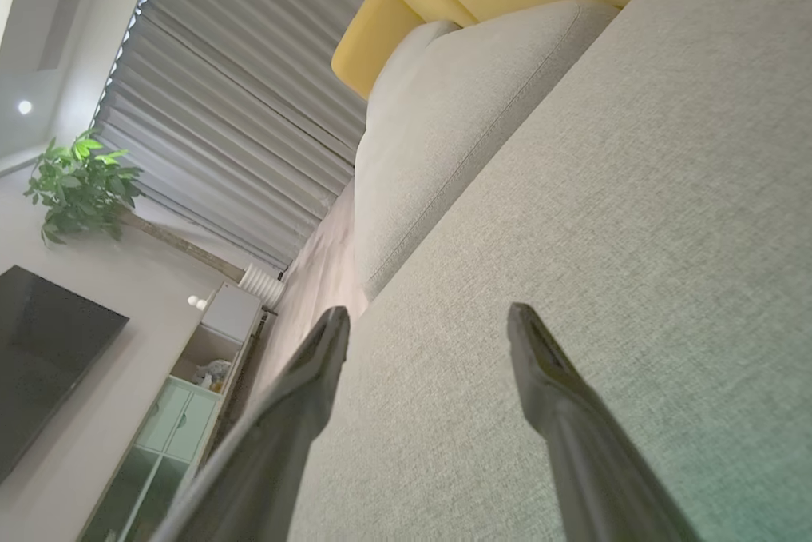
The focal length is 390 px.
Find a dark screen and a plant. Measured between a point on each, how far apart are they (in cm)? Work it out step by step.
Dark screen: at (0, 374), depth ≈ 188.9 cm
Plant: at (80, 186), depth ≈ 266.7 cm
Difference in the image plane ≈ 116.5 cm
Depth difference = 266.7 - 188.9 = 77.8 cm
Total distance = √(difference in the image plane² + depth difference²) = √(116.5² + 77.8²) = 140.1 cm
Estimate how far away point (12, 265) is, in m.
2.419
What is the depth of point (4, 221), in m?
2.585
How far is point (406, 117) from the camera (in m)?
0.916
